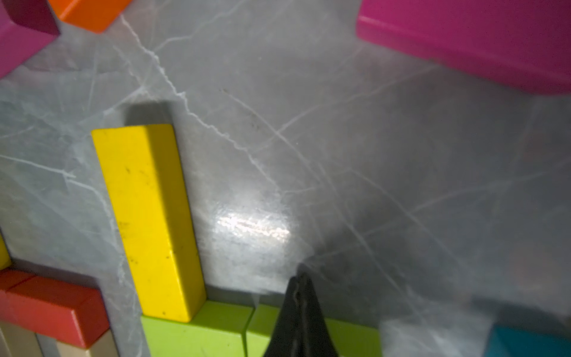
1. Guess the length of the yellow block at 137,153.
3.6 inches
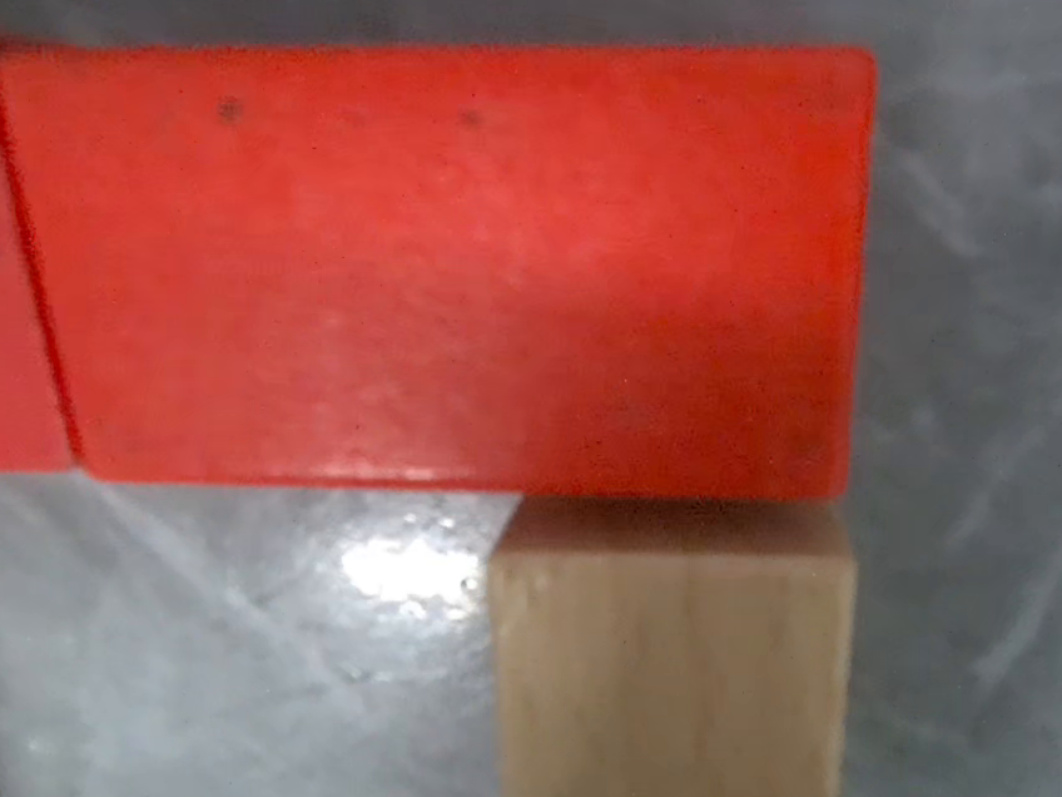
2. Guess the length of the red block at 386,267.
2.3 inches
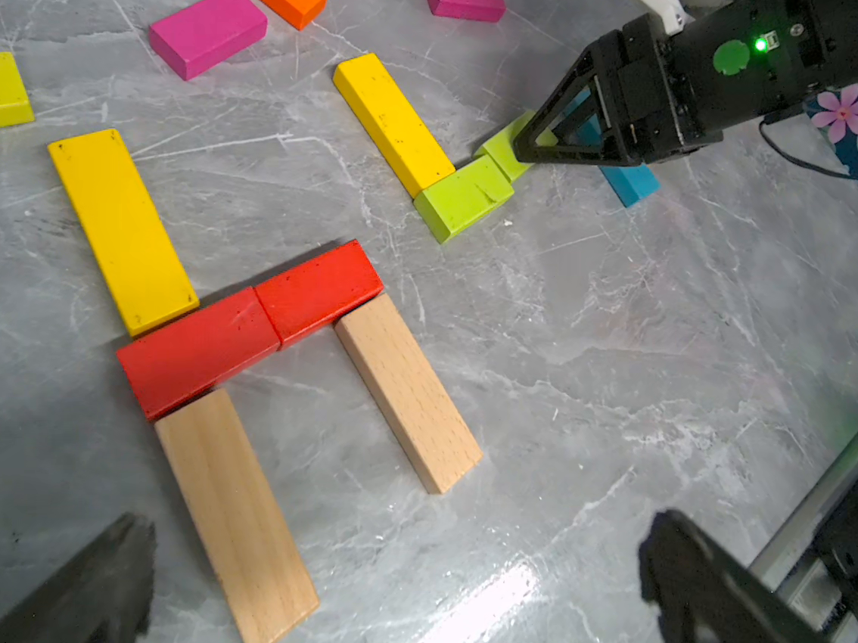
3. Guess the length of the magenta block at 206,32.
2.4 inches
